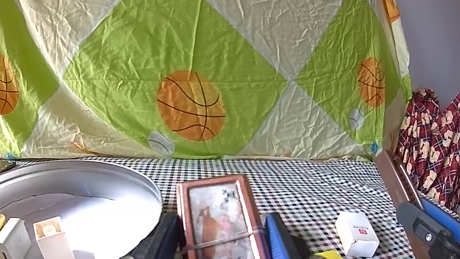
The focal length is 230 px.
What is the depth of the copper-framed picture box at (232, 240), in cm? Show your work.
Actual size ≈ 4.1 cm
Endpoints: (182, 248), (265, 235)
Size in the image = √((265 - 182)² + (248 - 235)²) = 84 px
Depth = focal length × actual size / size in the image = 230 × 4.1 / 84 = 11.2 cm
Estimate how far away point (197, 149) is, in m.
0.530
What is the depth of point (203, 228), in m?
0.109
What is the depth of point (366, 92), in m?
0.562
